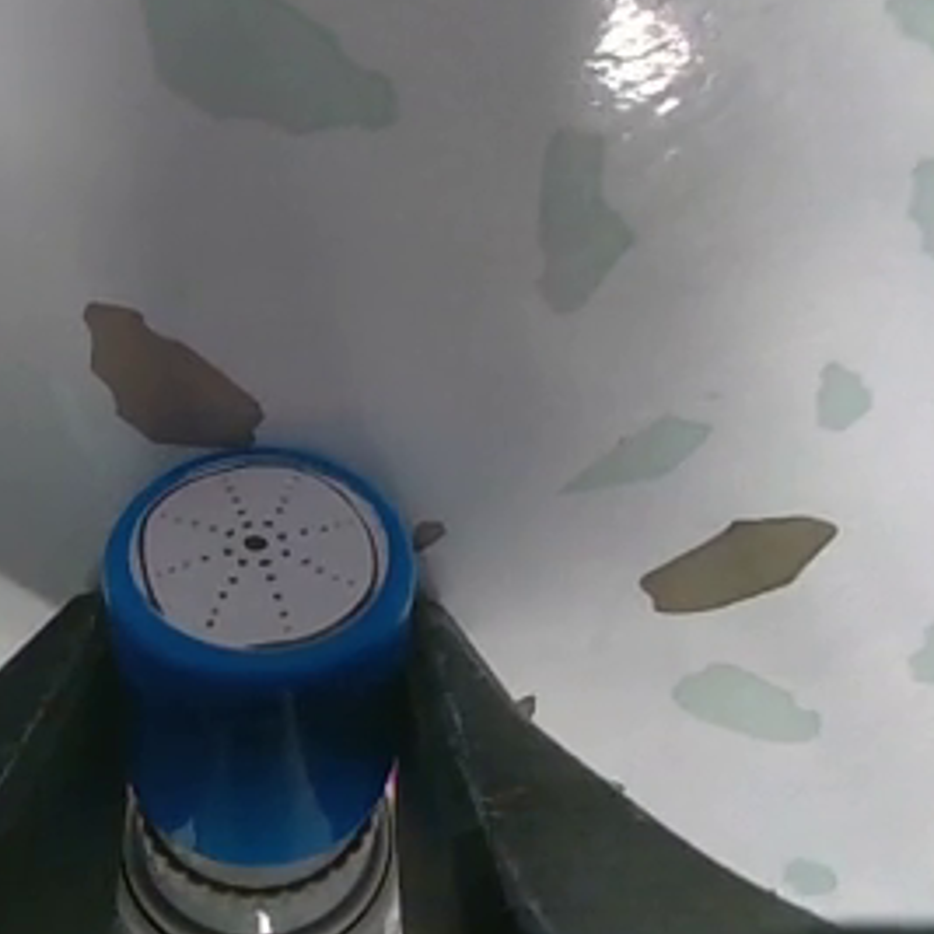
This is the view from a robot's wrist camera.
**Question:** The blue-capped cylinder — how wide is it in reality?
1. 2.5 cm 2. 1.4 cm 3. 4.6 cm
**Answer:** 1

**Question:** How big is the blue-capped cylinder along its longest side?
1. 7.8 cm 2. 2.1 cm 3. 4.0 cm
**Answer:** 3

